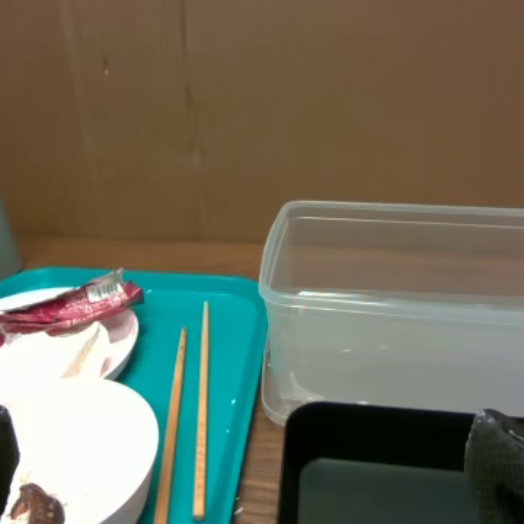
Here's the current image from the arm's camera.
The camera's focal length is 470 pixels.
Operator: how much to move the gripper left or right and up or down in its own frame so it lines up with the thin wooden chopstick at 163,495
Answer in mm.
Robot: 46 left / 176 down
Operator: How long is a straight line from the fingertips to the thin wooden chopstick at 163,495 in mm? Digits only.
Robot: 222
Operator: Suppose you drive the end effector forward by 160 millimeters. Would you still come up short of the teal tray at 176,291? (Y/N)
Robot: Y
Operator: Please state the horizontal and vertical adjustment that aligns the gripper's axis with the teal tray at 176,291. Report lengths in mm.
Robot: 70 left / 174 down
